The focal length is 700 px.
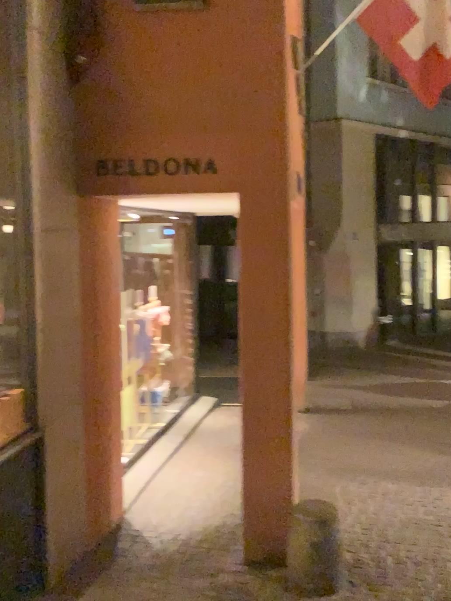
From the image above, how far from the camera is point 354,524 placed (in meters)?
4.74

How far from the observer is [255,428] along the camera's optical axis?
4172 millimetres

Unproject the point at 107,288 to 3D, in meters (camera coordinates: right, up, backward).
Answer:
(-0.70, 0.08, -4.23)

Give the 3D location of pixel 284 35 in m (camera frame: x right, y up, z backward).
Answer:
(0.33, 1.47, -3.78)

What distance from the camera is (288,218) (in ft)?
12.7

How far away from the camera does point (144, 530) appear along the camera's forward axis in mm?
4544

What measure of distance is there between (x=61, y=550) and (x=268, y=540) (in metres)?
1.16

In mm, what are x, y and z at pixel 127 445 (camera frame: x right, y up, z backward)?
(-691, -1022, -5090)

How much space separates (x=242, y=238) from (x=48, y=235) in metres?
1.10

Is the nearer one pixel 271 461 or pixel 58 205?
pixel 58 205

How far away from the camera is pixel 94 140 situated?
13.1 feet

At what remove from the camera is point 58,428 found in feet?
12.3

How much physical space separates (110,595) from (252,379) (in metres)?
1.35

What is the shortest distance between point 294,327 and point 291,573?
1.31 metres

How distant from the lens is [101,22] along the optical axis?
390cm

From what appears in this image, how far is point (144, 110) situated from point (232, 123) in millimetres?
514

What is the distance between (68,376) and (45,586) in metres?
1.03

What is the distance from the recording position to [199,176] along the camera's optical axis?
156 inches

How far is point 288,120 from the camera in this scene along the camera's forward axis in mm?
3827
